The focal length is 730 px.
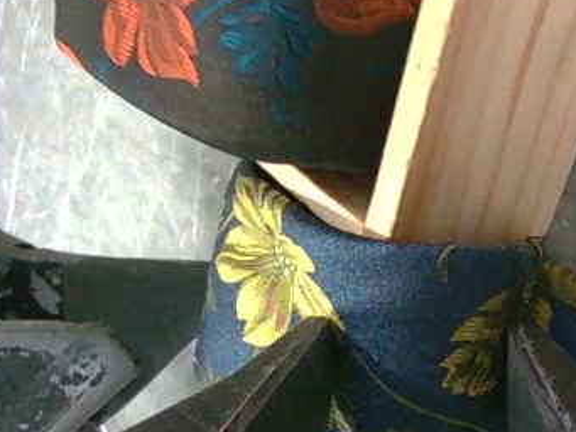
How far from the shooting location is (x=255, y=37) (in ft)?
0.40

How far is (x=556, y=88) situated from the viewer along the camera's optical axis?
0.13 metres

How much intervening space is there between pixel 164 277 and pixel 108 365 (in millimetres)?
73

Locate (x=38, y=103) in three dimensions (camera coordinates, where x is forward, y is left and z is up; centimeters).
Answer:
(46.6, 14.1, 6.5)

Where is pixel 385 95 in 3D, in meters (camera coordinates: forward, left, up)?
(0.125, -0.017, 0.021)

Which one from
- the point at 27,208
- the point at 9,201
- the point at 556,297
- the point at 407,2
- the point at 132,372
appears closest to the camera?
the point at 407,2

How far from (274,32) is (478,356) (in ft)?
0.22

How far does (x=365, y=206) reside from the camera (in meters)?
0.14

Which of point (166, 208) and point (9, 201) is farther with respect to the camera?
point (9, 201)

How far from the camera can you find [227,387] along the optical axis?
10.5 cm

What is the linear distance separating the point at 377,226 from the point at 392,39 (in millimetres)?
33

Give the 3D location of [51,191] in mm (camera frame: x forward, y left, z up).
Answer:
(469, 135, 14)

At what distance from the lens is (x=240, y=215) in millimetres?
166

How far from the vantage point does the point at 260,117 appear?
12.7 cm

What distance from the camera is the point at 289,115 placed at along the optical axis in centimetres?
12.6

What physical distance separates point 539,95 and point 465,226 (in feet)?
0.09

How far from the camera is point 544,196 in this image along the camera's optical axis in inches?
5.82

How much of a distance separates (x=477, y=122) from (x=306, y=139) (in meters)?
0.03

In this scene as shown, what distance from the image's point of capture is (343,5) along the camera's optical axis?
119 millimetres

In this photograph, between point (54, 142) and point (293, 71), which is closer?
point (293, 71)

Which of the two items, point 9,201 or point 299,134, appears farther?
point 9,201

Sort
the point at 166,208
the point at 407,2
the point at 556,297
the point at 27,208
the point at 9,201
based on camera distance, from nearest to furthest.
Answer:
1. the point at 407,2
2. the point at 556,297
3. the point at 166,208
4. the point at 27,208
5. the point at 9,201
